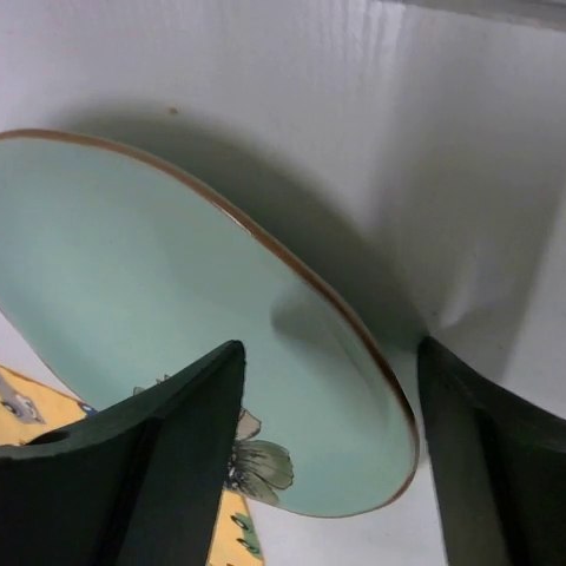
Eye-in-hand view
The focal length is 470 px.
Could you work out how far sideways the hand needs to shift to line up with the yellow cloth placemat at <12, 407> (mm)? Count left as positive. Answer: +269
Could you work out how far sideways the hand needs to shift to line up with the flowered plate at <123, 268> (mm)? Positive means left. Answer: +80
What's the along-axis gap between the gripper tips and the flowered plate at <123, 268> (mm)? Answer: 38
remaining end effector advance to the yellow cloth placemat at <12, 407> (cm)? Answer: 8.7
